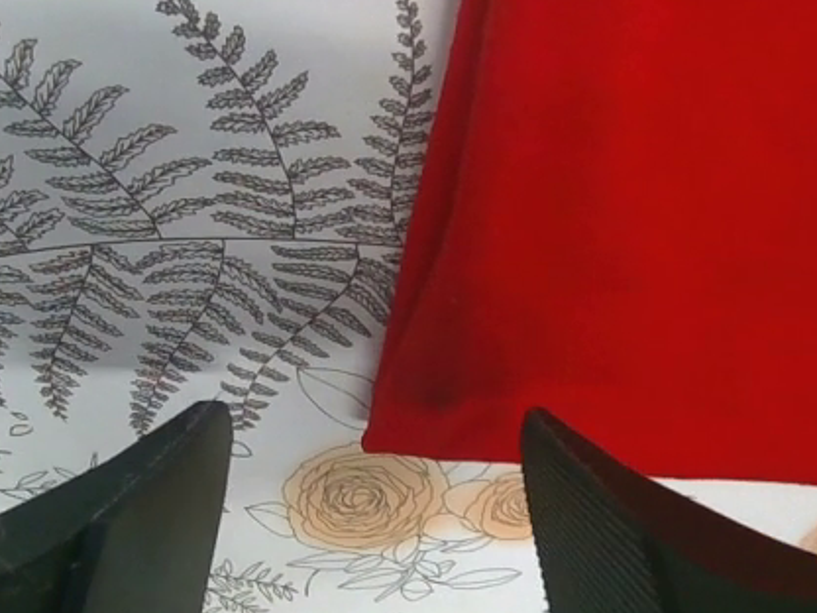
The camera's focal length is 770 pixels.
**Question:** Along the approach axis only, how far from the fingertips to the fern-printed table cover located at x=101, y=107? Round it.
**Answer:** Roughly 3 cm ahead of the tips.

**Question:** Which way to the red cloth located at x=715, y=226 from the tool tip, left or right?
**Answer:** Pretty sure it's right.

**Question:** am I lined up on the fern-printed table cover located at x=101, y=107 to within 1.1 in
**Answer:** Nope.

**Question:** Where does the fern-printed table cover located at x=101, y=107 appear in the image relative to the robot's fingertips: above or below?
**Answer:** The fern-printed table cover located at x=101, y=107 appears above the robot's fingertips in the image.

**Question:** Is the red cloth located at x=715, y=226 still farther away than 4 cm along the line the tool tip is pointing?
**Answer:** Nope.

